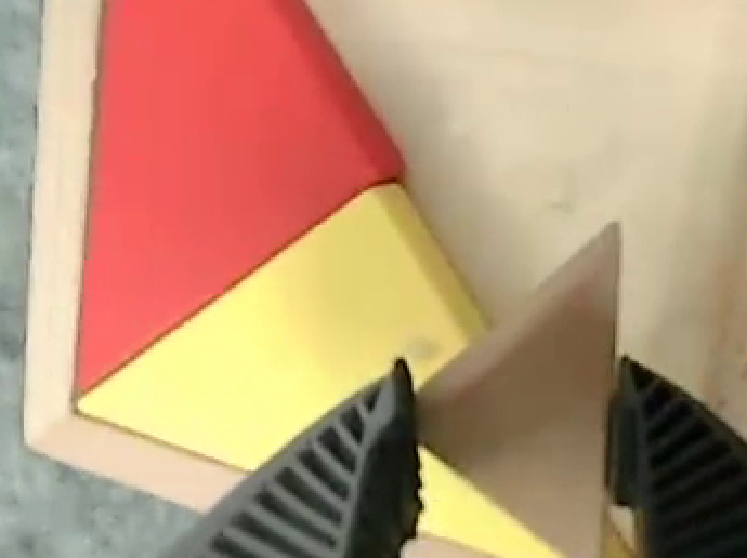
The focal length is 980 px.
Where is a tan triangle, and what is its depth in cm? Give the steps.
Position in the image: (540, 455)
Edge pixels: (418, 397), (609, 404)
Size in the image = sqrt((609 - 418)**2 + (404 - 397)**2) = 191 px
True size ~ 2.4 cm
Distance from the camera = focal length * true size / size in the image = 980 * 2.4 / 191 = 12.3 cm
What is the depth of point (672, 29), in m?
0.147
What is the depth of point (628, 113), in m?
0.151
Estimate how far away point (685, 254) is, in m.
0.153
